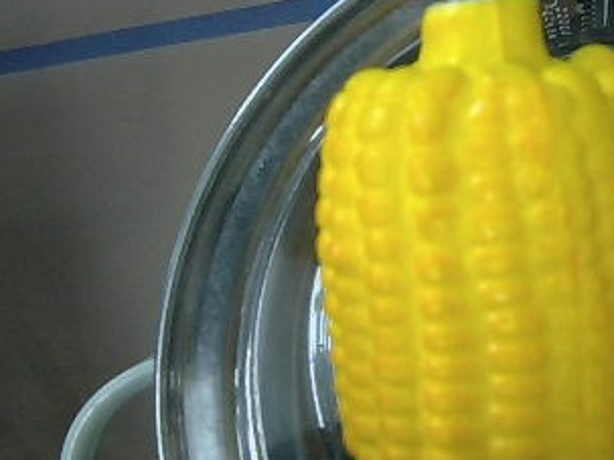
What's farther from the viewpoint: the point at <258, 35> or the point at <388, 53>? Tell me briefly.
The point at <258, 35>, it's more distant.
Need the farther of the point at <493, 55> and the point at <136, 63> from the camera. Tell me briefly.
My answer is the point at <136, 63>.
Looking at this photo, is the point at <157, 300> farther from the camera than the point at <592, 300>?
Yes
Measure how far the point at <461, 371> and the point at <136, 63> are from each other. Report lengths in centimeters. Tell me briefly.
It comes to 28.7cm.
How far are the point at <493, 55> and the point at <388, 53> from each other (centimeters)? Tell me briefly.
About 9.3cm, straight-line.
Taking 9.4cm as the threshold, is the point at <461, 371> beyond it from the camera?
Yes
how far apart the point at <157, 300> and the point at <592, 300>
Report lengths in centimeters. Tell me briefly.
~28.5cm
